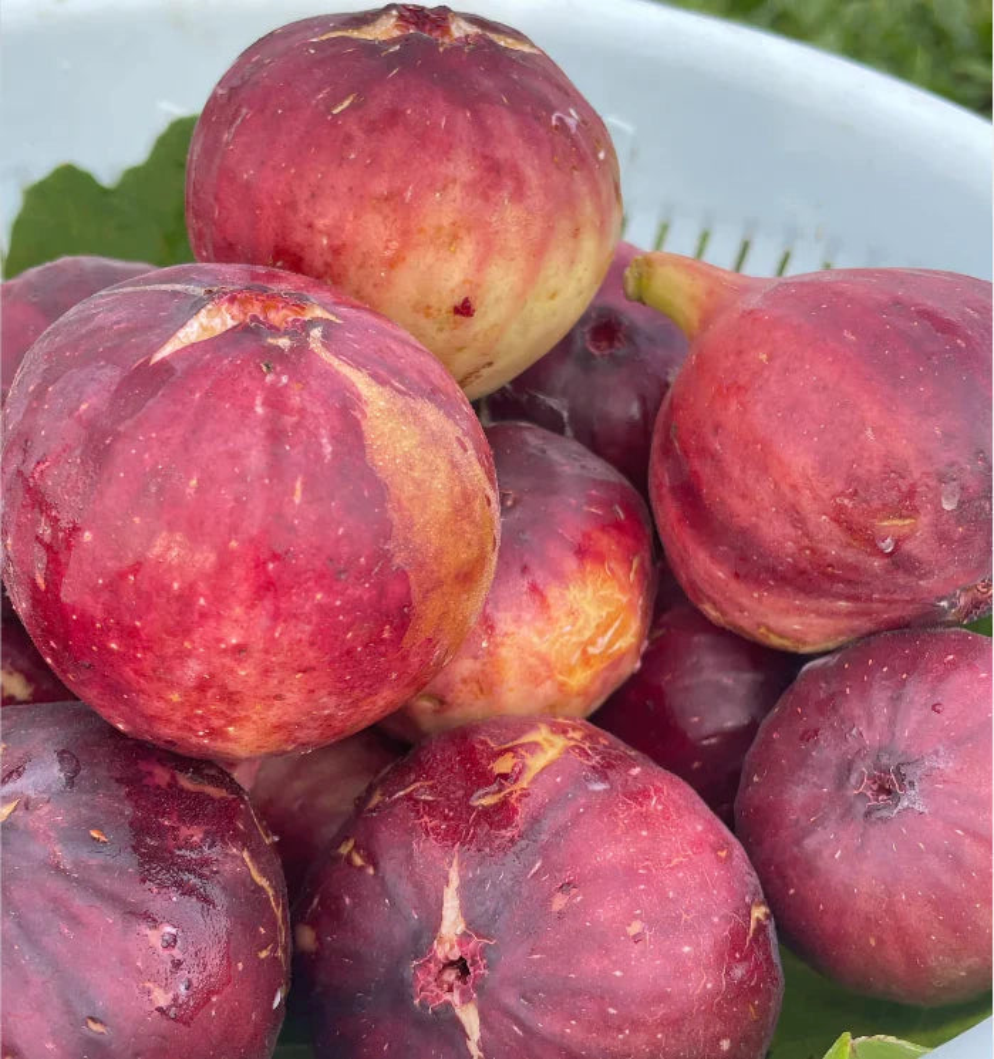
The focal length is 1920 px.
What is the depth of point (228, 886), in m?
0.180
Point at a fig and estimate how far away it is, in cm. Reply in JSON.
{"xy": [533, 909], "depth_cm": 18.0}
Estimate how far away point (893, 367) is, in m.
0.195
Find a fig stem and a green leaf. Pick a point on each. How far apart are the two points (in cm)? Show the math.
Fig stem: at (683, 287), depth ≈ 22.4 cm
Green leaf: at (108, 211), depth ≈ 27.6 cm
Gap across the image ≈ 8.0 cm
Depth gap = 27.6 - 22.4 = 5.2 cm
Distance = sqrt(gap across the image^2 + depth gap^2) = sqrt(8.0^2 + 5.2^2) = 9.5 cm
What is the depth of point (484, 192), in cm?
20.0
